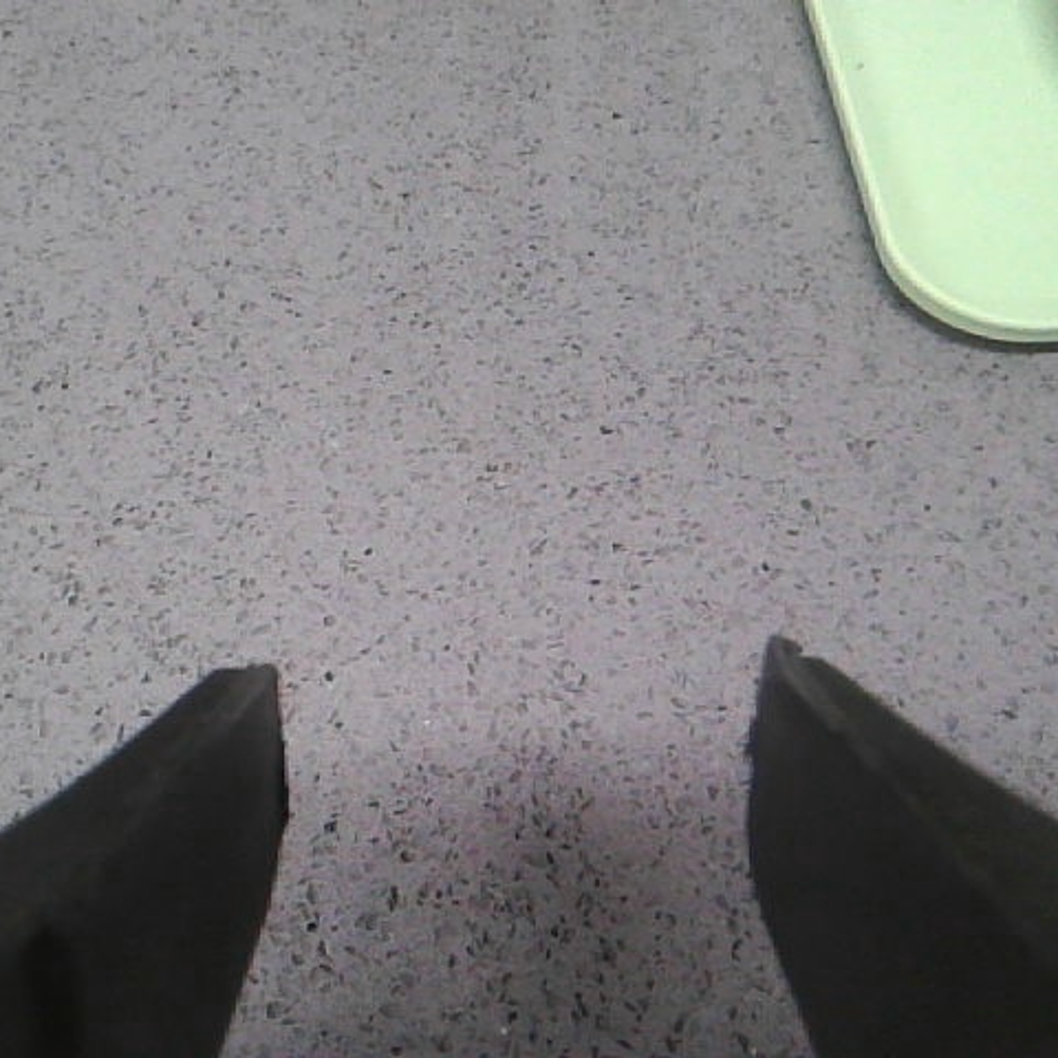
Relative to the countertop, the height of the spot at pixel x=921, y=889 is 0.15 m.
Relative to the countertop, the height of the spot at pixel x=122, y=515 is 0.00 m.
